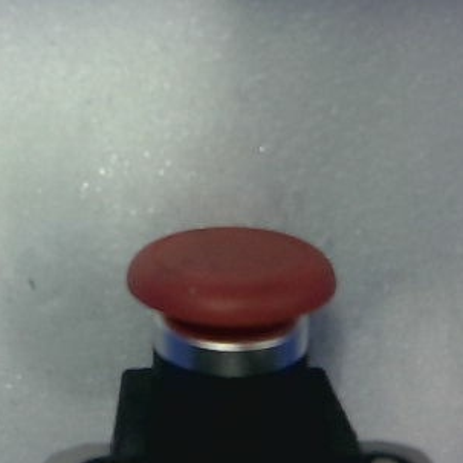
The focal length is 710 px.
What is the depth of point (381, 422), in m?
0.183
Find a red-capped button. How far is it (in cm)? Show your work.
Position in the image: (222, 280)
Endpoints: (129, 281), (335, 281)
Apparent size = 335 − 129 = 206 px
Physical size ≈ 4.1 cm
Depth = focal length × physical size / apparent size = 710 × 4.1 / 206 = 14.1 cm
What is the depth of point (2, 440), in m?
0.185
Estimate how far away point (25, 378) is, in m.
0.184
